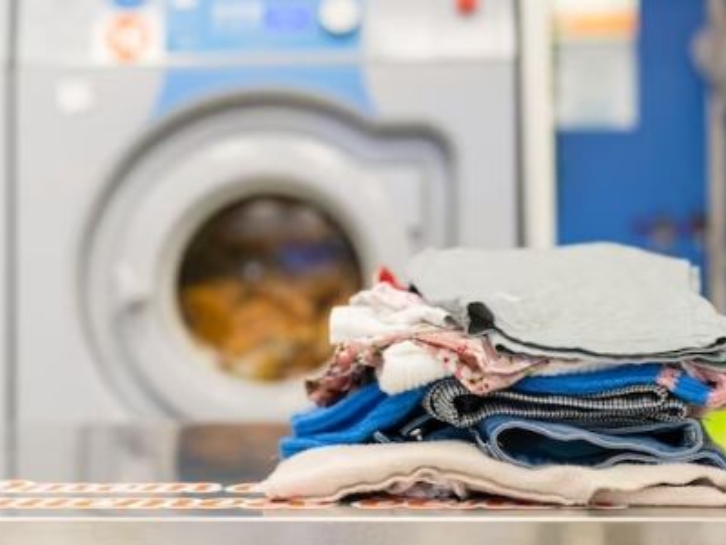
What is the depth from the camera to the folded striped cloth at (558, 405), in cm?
143.2
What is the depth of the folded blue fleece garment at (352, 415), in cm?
159.3
